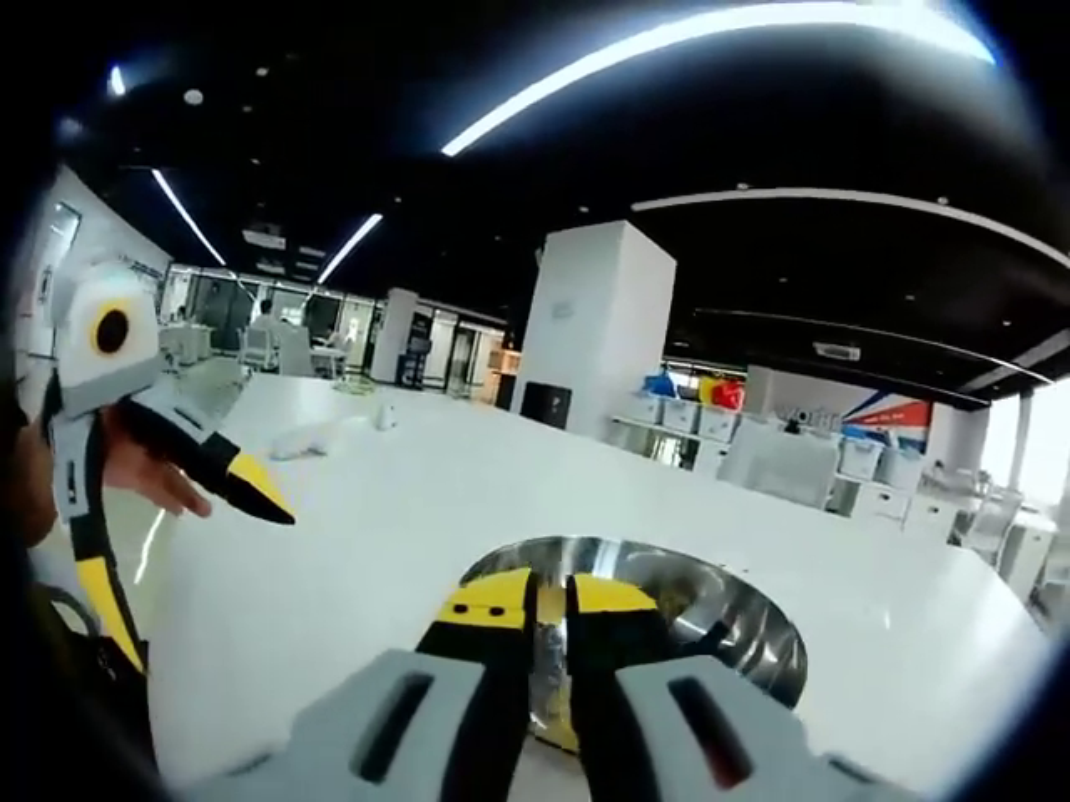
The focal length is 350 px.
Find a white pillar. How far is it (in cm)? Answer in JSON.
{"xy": [604, 291], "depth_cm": 301.5}
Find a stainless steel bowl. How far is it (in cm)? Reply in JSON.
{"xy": [699, 597], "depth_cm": 19.0}
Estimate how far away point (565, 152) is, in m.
2.32
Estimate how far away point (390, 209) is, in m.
3.58
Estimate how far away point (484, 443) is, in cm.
92.4
